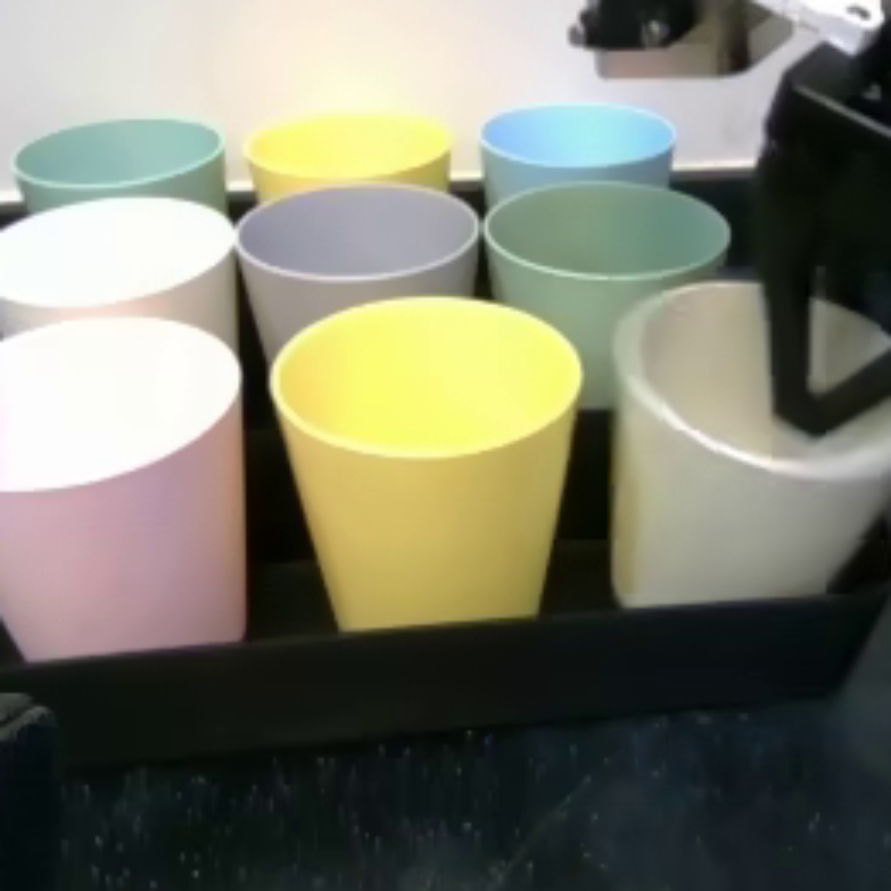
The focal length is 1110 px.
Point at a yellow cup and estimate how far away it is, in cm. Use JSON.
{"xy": [428, 462], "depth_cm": 24.2}
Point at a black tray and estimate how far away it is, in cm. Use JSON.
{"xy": [384, 681], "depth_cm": 27.0}
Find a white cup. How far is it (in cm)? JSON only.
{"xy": [722, 496], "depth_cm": 26.1}
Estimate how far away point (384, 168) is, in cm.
42.5
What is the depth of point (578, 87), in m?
0.466
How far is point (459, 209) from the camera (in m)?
0.363
